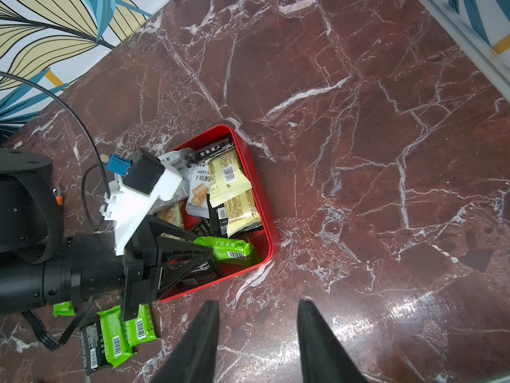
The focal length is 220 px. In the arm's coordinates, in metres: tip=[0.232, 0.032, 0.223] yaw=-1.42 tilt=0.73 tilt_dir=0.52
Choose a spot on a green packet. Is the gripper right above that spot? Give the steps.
Green packet: at (118, 350)
Spot straight below the gripper: (304, 260)
Gap right in the picture ≈ -0.297 m
Gap up in the picture ≈ -0.140 m
Picture right, in the arm's axes = (cos(yaw), sin(yaw)) = (cos(-1.42), sin(-1.42)) = (0.150, -0.989)
Picture up, in the arm's axes = (-sin(yaw), cos(yaw)) = (0.989, 0.150)
Move = gap right · picture right + gap up · picture up = -0.297 · (0.150, -0.989) + (-0.140) · (0.989, 0.150) = (-0.183, 0.273) m
Target = tip + move = (0.232, 0.032) + (-0.183, 0.273) = (0.049, 0.305) m
Length of the move = √((-0.183)² + 0.273²) = 0.329 m
Lined up (within 0.02 m)? 0.329 ≥ 0.02, so no
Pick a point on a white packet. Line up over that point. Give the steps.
White packet: at (197, 208)
Spot straight below the gripper: (304, 260)
Gap right in the picture ≈ -0.153 m
Gap up in the picture ≈ 0.068 m
Picture right, in the arm's axes = (cos(yaw), sin(yaw)) = (cos(-1.42), sin(-1.42)) = (0.150, -0.989)
Picture up, in the arm's axes = (-sin(yaw), cos(yaw)) = (0.989, 0.150)
Move = gap right · picture right + gap up · picture up = -0.153 · (0.150, -0.989) + 0.068 · (0.989, 0.150) = (0.044, 0.162) m
Target = tip + move = (0.232, 0.032) + (0.044, 0.162) = (0.276, 0.194) m
Length of the move = √(0.044² + 0.162²) = 0.168 m
Lined up to begin with (within 0.02 m)? 0.168 ≥ 0.02, so no
